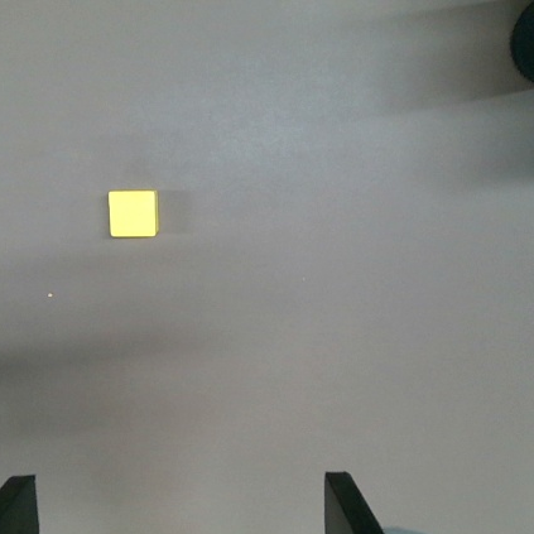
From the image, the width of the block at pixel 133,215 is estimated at 5.3 cm.
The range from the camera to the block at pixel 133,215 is 52.6 cm.
